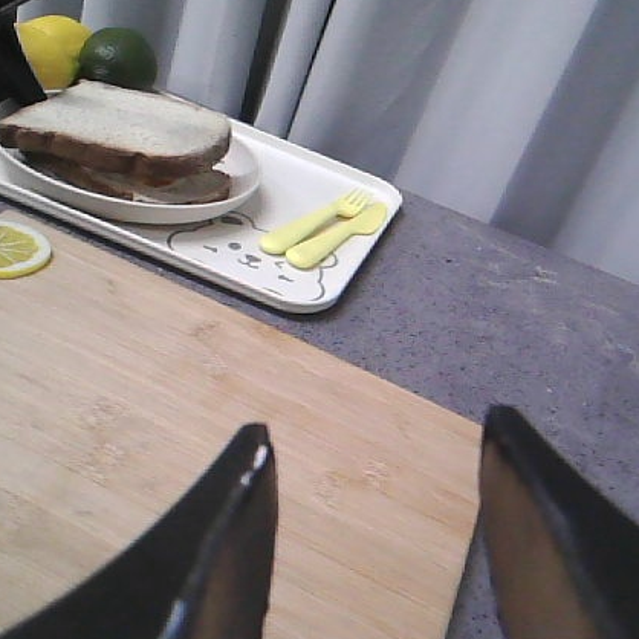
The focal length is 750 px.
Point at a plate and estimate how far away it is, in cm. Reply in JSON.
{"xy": [240, 164], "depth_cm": 64.3}
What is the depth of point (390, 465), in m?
0.367
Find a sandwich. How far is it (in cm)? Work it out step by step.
Position in the image: (110, 141)
Endpoints: (2, 119), (220, 161)
Apparent span = √((220 − 2)² + (161 − 119)²) = 222 px
Real span ≈ 14.6 cm
Depth = focal length × real span / apparent span = 750 × 14.6 / 222 = 49.3 cm
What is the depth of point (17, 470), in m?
0.303
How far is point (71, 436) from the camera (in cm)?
32.6
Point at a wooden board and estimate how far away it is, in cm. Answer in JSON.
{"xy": [60, 398], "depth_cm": 34.3}
